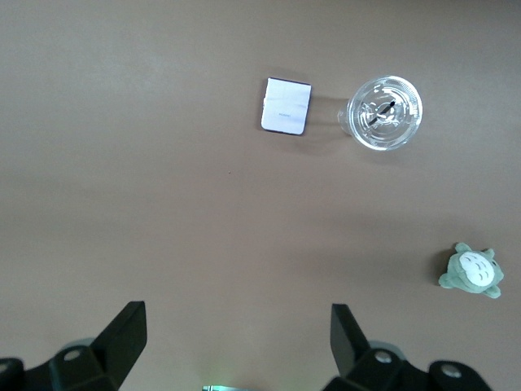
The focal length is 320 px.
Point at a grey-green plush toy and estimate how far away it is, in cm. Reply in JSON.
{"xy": [473, 270], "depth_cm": 55.3}
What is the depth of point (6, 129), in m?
0.553
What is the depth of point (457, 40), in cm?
53.3
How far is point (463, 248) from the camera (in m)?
0.601
